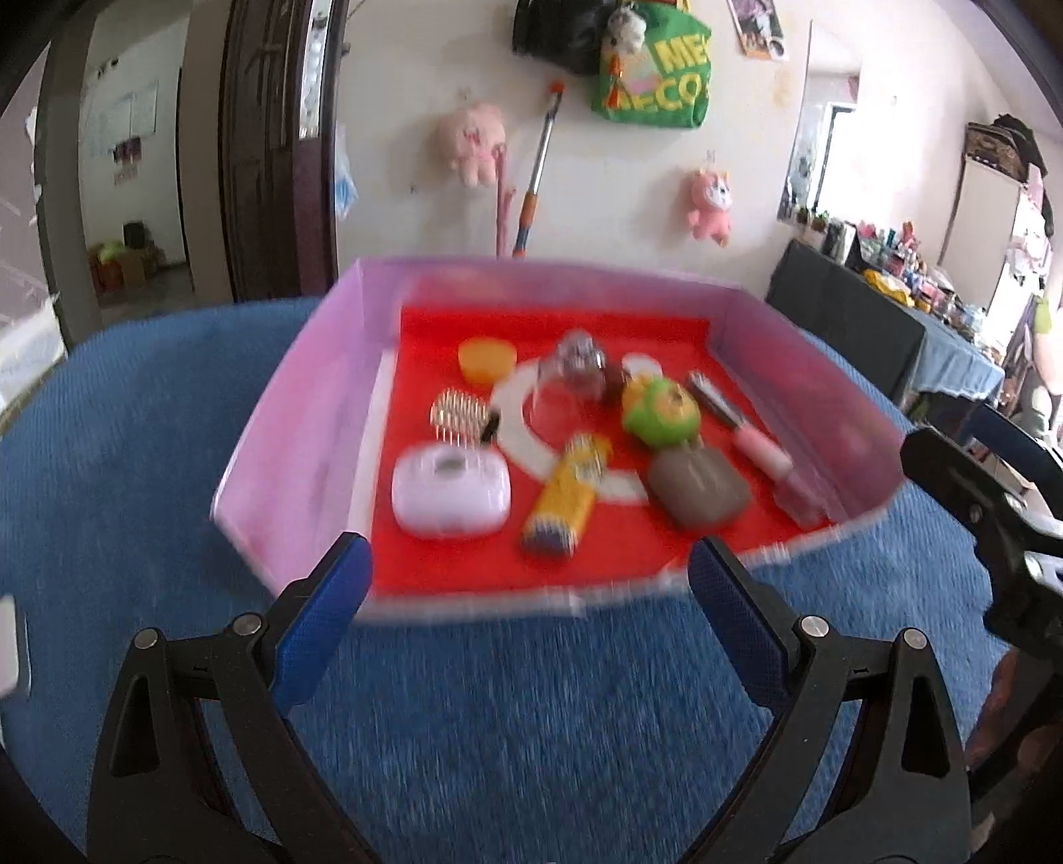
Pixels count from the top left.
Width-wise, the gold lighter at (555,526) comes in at 0.02 m.
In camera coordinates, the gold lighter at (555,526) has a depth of 0.17 m.
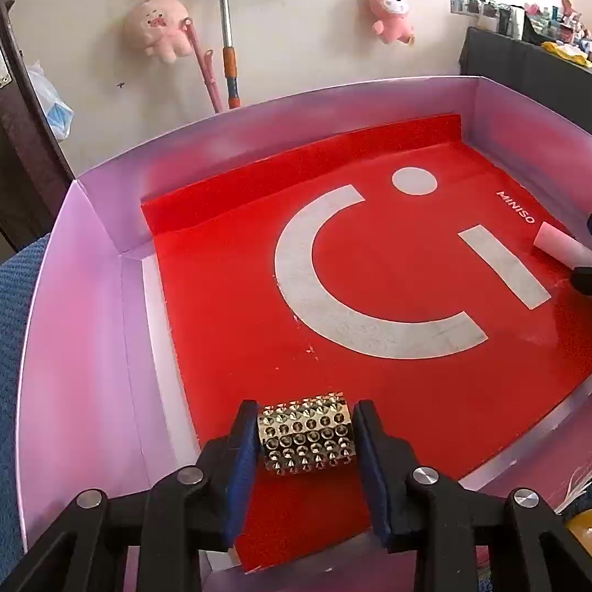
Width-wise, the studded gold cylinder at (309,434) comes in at 0.03 m.
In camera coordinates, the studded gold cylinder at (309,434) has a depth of 0.10 m.
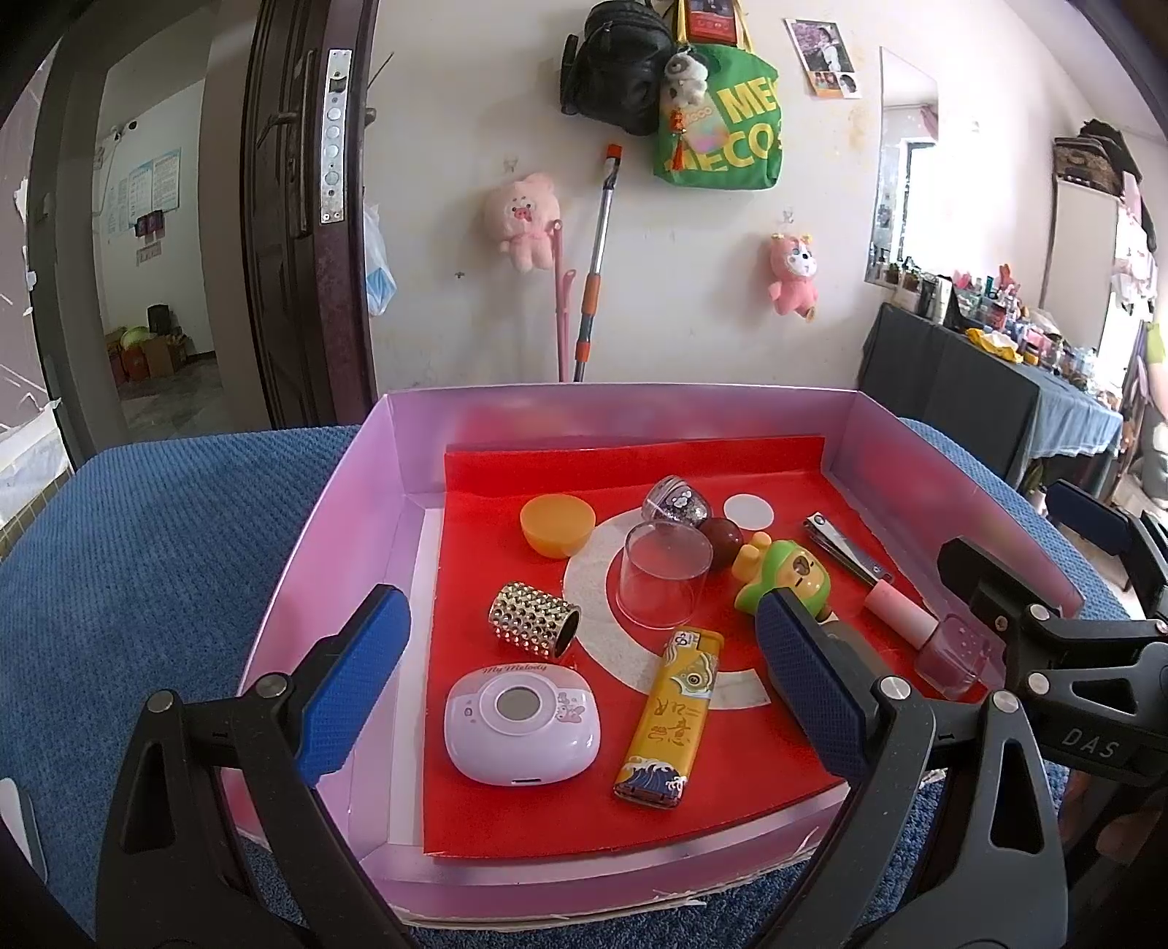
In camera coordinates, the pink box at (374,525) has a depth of 0.20 m.
